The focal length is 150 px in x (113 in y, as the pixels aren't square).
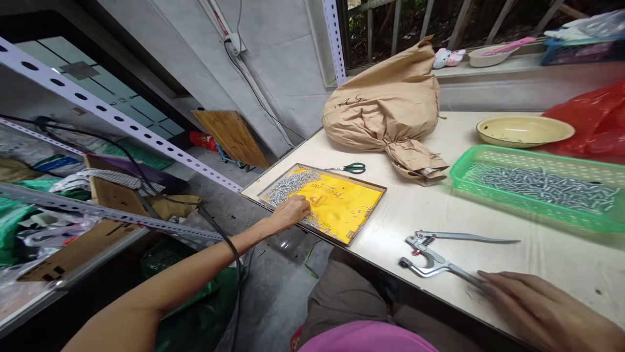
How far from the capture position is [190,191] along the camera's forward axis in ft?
6.376

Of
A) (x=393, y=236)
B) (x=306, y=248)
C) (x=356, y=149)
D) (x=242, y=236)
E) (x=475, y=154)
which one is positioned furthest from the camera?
(x=306, y=248)

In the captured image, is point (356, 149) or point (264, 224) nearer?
point (264, 224)

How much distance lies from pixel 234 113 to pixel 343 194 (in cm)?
96.8

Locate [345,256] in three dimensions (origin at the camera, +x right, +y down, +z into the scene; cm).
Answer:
(8.0, 28.7, 41.6)

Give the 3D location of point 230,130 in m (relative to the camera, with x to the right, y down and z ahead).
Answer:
(-0.634, -0.445, 1.137)

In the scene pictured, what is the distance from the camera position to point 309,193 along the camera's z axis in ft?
1.534

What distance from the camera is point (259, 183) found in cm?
57.6

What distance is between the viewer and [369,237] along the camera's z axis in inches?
13.53

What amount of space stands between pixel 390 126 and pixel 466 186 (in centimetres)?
27.5

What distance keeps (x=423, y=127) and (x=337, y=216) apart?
1.325 ft

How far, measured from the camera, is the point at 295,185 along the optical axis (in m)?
0.501

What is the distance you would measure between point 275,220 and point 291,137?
1.330m

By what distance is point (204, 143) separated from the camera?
7.835 ft

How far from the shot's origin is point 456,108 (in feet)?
1.976

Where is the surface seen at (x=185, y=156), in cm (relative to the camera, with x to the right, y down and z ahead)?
(-33.2, -6.4, 39.2)

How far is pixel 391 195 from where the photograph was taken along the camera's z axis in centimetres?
41.4

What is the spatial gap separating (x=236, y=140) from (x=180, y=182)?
1.227 metres

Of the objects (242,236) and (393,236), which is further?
(393,236)

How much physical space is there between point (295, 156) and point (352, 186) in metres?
0.314

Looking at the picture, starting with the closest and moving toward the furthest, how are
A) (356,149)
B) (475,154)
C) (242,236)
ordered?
(242,236) → (475,154) → (356,149)

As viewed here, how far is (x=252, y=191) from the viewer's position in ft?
1.814
